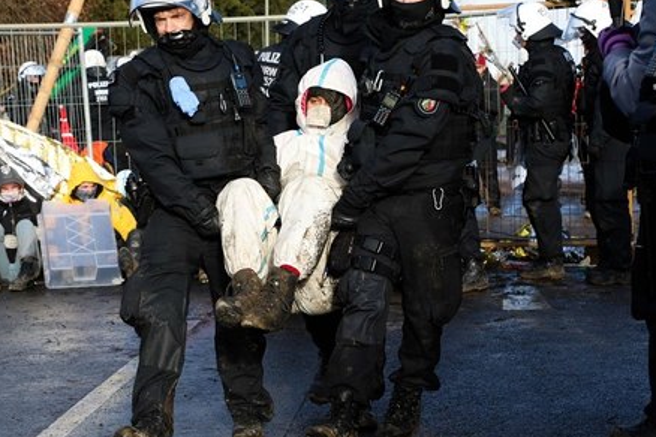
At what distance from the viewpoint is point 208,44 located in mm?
6640

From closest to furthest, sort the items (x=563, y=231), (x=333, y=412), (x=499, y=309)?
(x=333, y=412)
(x=499, y=309)
(x=563, y=231)

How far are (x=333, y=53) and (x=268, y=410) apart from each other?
2.21m

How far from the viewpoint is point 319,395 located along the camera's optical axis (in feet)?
21.5

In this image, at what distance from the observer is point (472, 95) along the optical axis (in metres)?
6.35

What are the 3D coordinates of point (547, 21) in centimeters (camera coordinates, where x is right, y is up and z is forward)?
(175, 157, 1166)

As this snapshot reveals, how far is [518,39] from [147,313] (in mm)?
6683

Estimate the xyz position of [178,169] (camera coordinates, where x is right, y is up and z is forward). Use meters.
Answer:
(-0.67, 0.22, 6.46)

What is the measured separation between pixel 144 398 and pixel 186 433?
2.29 feet

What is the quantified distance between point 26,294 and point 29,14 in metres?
23.2

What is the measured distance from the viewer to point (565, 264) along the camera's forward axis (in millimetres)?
12780

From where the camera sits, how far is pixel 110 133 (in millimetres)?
15213

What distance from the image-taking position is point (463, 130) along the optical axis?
21.1 feet

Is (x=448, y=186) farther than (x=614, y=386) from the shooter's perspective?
No

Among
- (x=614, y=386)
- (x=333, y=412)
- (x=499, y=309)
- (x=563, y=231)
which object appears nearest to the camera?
(x=333, y=412)

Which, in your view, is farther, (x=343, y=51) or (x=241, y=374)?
(x=343, y=51)

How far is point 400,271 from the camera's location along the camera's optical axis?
6335 mm

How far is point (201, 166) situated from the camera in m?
6.52

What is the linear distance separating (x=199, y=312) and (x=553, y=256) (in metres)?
3.05

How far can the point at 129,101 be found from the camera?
6.47 meters

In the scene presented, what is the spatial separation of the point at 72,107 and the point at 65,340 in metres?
5.68

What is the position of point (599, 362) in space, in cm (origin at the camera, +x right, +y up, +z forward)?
(154, -82, 830)

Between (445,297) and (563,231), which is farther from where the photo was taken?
(563,231)
